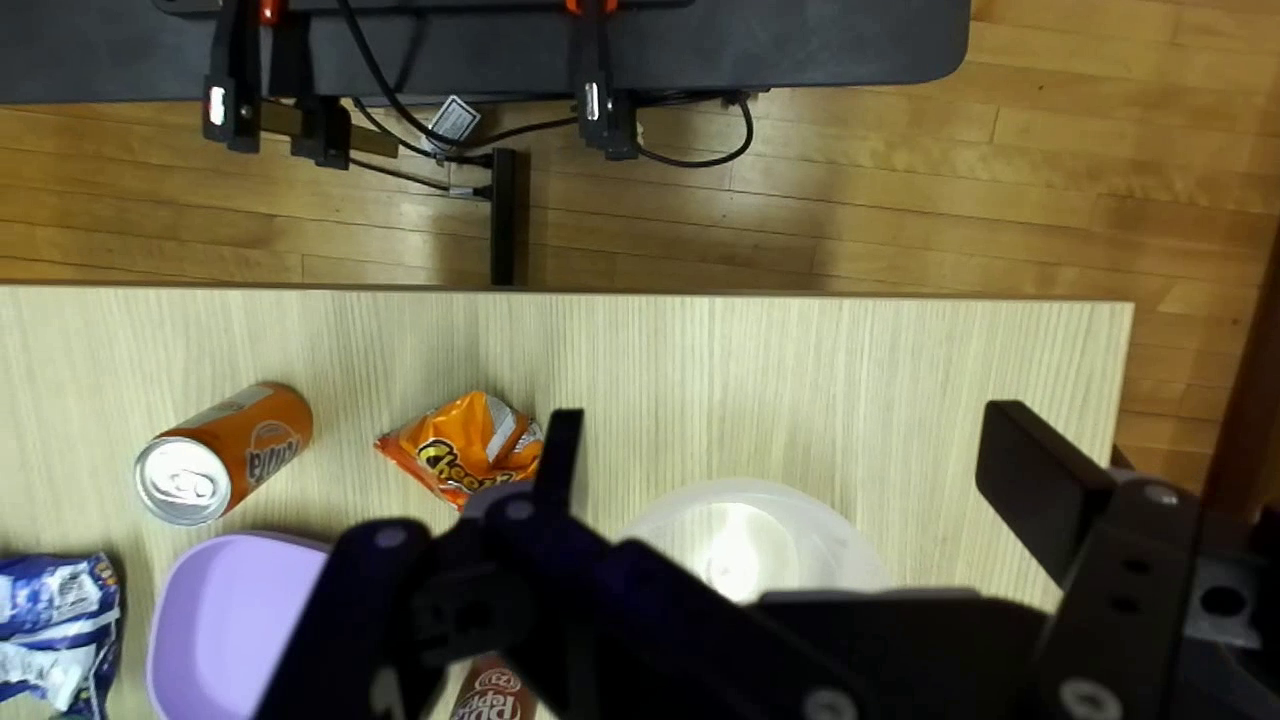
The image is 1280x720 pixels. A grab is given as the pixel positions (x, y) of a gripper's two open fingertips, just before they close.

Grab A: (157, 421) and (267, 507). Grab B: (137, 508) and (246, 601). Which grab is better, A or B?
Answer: A

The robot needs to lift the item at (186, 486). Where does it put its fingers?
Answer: [[174, 406], [256, 512]]

